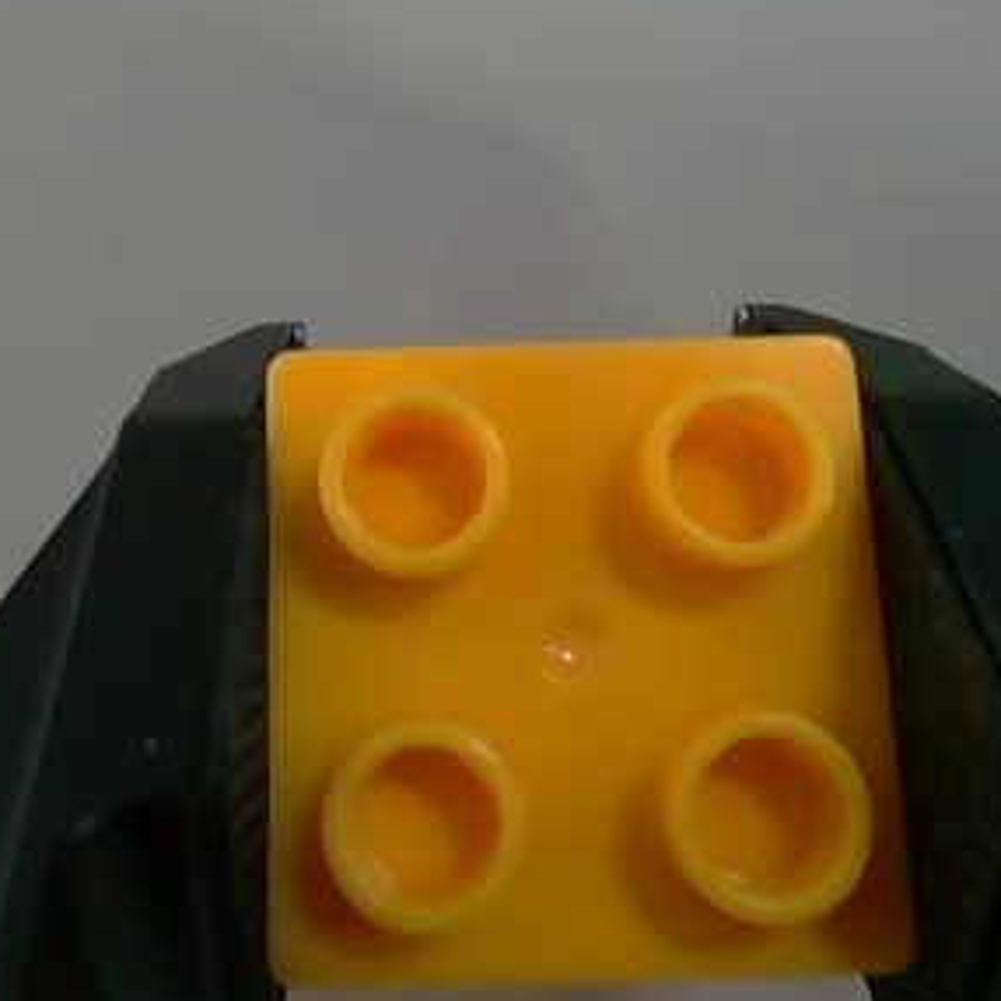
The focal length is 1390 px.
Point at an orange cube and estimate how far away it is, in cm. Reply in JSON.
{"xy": [575, 656], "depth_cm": 7.3}
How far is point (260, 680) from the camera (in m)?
0.070
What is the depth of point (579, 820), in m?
0.071
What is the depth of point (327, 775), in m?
0.072
